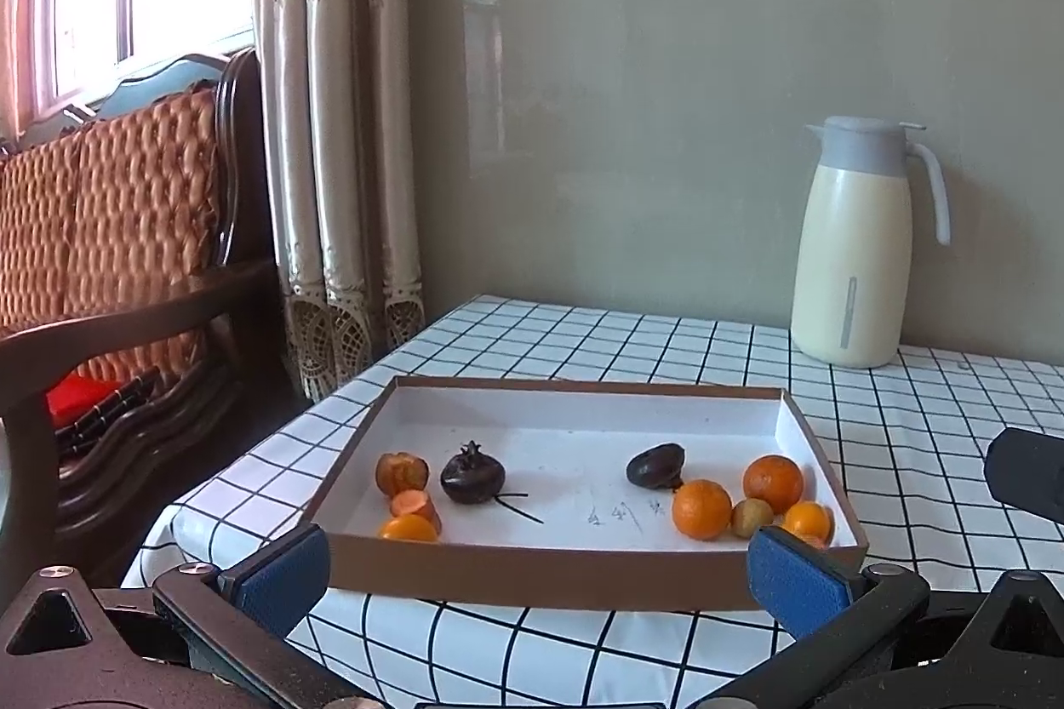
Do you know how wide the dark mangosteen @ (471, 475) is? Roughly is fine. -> Approx. 4 centimeters.
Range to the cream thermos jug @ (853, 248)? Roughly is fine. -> Approx. 59 centimeters.
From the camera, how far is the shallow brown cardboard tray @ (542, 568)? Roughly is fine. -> Approx. 33 centimeters.
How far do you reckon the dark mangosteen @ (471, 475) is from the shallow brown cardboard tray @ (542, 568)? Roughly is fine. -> Approx. 11 centimeters.
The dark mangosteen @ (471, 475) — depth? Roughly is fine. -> Approx. 42 centimeters.
